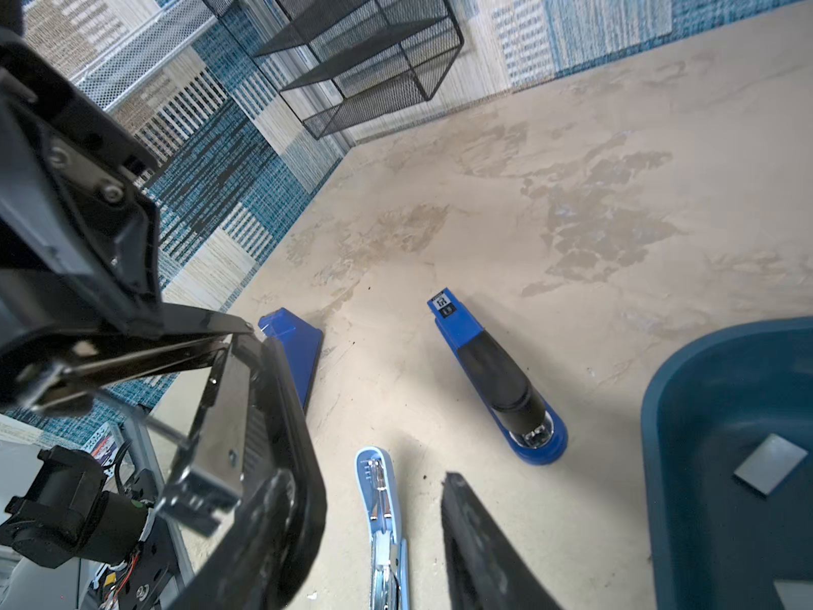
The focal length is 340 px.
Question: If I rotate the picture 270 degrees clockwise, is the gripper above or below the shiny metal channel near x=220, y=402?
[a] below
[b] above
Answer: b

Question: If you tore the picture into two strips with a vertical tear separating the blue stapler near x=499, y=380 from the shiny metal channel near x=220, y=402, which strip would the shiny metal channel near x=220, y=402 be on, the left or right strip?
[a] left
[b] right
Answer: a

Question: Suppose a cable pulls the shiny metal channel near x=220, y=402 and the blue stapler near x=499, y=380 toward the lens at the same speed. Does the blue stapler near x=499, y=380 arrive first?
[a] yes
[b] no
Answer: b

